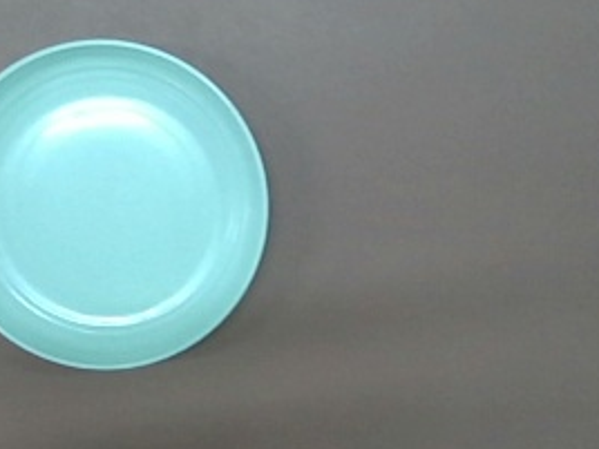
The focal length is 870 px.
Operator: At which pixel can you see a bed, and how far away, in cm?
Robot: This photo doesn't show any bed.
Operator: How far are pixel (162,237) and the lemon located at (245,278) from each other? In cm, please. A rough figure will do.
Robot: No lemon in view, so I can't say.
